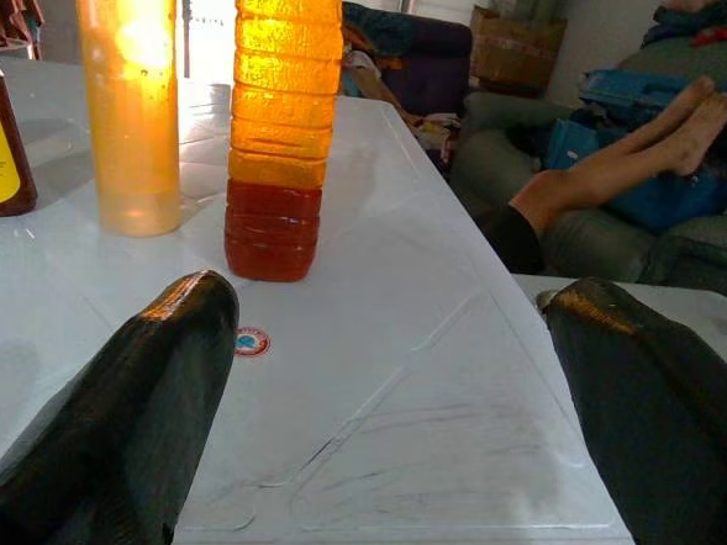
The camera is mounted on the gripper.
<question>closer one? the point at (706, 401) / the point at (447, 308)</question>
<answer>The point at (706, 401).</answer>
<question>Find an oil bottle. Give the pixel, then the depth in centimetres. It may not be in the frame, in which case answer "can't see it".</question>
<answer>(280, 130), 25 centimetres</answer>
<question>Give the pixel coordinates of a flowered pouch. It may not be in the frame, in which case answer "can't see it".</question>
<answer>can't see it</answer>
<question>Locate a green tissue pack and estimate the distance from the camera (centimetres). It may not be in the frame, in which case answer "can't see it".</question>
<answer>can't see it</answer>
